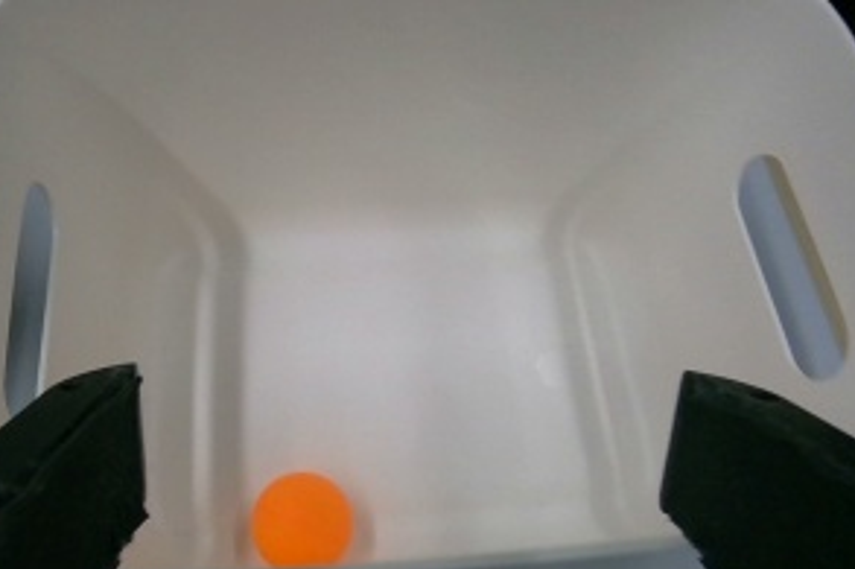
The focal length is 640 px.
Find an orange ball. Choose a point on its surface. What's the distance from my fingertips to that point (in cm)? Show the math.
Where the fingertips would meet: pixel (390, 386), depth ≈ 11.2 cm
Orange ball: pixel (302, 523), depth ≈ 25.0 cm
Ahead = object depth - fingertip depth = 25.0 - 11.2 = 13.8 cm
Right of the fingertips ≈ -2.4 cm
Down from the fingertips ≈ 6.2 cm
Straight-line distance = √(ahead² + right² + down²) = √(13.8² + (-2.4)² + 6.2²) = 15.3 cm
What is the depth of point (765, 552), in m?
0.077
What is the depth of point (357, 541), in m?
0.273
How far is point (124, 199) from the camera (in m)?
0.262
